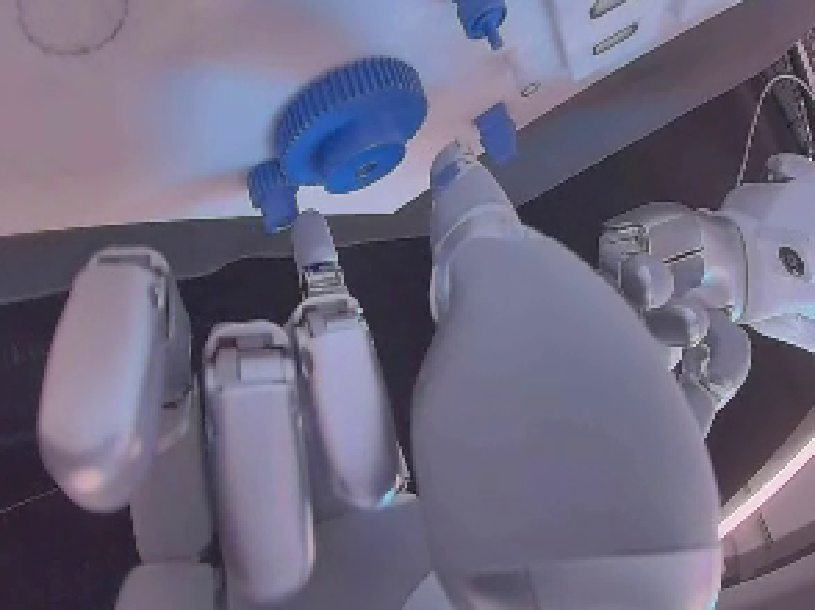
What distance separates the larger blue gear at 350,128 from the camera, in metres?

0.125 m

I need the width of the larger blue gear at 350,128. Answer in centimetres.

5.7 cm

